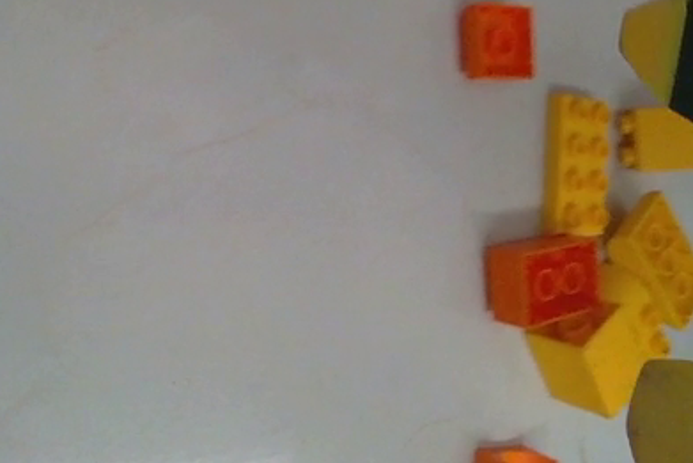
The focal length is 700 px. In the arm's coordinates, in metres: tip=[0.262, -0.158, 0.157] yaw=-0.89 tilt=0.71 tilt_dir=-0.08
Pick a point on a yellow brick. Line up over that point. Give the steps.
Yellow brick: at (573, 171)
Spot straight below the gripper: (47, 274)
Gap right in the image ~ 0.228 m
Gap up in the image ~ 0.028 m
Image right, in the arm's axes = (cos(yaw), sin(yaw)) = (cos(-0.89), sin(-0.89)) = (0.629, -0.777)
Image up, in the arm's axes = (-sin(yaw), cos(yaw)) = (0.777, 0.629)
Move = gap right * image right + gap up * image up = 0.228 * (0.629, -0.777) + 0.028 * (0.777, 0.629) = (0.165, -0.160) m
New position = tip + move = (0.262, -0.158) + (0.165, -0.160) = (0.427, -0.318) m
Length of the move = sqrt(0.165**2 + (-0.160)**2) = 0.230 m
Lined up to begin with (within 0.02 m)? 0.230 >= 0.02, so no
